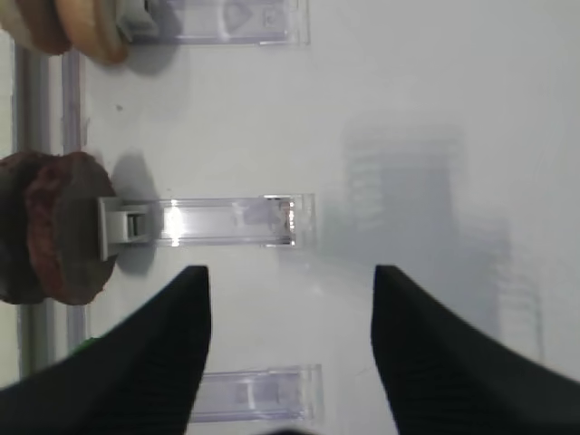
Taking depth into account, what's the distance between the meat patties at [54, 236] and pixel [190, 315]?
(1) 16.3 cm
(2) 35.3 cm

1

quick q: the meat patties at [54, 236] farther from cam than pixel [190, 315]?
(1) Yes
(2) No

1

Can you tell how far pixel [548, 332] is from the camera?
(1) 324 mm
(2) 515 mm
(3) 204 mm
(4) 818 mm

1

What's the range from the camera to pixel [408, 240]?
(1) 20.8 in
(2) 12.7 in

2

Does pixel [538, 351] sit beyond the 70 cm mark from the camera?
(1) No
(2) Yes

1

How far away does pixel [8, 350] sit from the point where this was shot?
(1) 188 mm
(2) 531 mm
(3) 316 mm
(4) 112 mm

3

